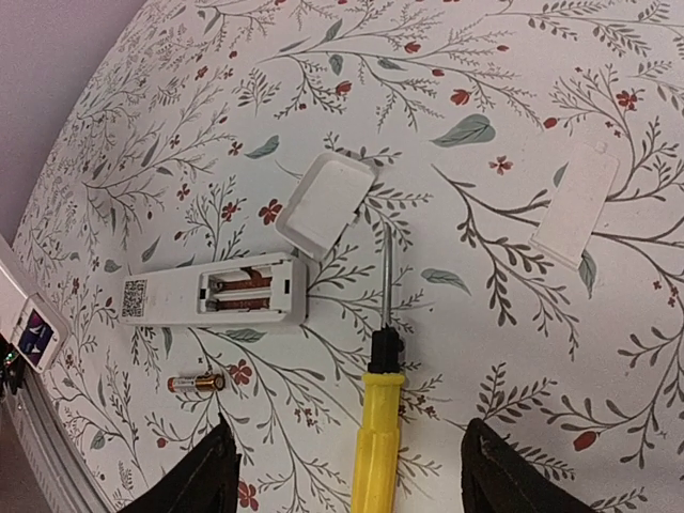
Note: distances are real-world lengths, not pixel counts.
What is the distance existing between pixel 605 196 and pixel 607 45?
105 mm

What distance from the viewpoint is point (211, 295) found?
198 millimetres

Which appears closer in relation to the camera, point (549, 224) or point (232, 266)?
point (549, 224)

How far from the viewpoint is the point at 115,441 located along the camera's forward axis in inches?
8.90

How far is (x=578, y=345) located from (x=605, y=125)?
0.111 m

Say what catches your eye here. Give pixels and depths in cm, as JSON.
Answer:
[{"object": "flat white cover", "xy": [577, 203], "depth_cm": 14.4}, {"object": "yellow screwdriver", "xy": [376, 449], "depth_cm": 13.8}, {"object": "white remote control", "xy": [219, 291], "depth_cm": 20.1}, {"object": "removed battery cover", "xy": [326, 203], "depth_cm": 19.8}]

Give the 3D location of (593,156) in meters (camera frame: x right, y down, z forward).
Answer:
(0.121, -0.048, 0.144)

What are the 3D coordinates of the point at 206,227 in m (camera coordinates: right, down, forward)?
(-0.093, -0.019, 0.236)

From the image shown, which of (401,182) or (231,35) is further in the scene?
(231,35)

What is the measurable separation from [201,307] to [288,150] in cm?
11.0

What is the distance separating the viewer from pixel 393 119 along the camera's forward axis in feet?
0.651

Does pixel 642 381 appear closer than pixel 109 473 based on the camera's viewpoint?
Yes

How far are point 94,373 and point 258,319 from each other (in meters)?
0.208

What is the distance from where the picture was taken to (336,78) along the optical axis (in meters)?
0.226

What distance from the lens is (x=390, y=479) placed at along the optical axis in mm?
137

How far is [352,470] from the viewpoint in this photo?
15.4cm

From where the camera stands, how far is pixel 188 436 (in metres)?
0.198

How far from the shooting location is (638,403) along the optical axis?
111 millimetres
